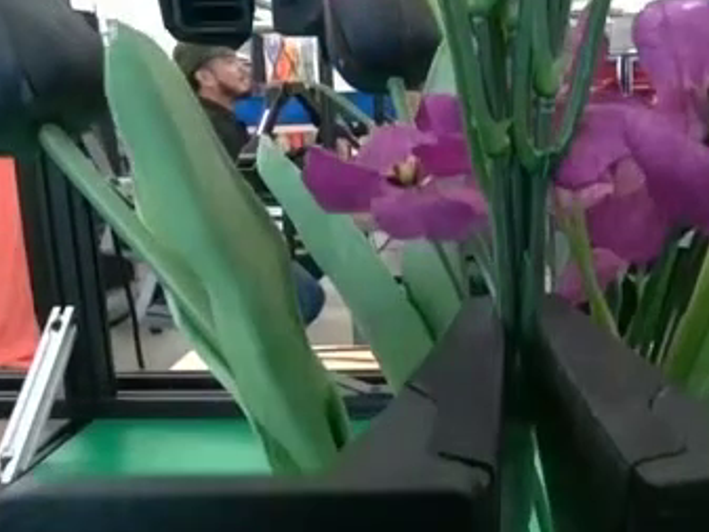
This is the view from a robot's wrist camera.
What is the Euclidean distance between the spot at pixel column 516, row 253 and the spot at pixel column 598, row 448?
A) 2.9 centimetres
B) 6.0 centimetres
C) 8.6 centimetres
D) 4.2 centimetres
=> D
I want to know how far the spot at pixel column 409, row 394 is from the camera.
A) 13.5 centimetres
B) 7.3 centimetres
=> B
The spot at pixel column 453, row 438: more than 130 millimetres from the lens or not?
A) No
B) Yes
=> A
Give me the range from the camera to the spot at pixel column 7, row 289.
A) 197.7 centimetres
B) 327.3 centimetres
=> B
